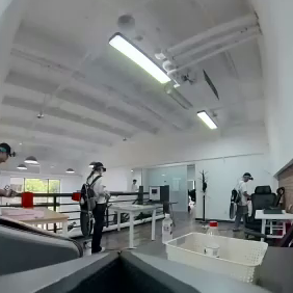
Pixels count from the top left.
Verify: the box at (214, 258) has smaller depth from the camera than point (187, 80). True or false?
True
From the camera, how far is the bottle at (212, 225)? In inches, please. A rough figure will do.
22 in
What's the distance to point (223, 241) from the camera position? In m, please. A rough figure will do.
0.62 m
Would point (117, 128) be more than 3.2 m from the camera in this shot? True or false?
True
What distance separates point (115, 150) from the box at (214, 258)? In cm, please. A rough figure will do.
751 cm
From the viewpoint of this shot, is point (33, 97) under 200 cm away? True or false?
False
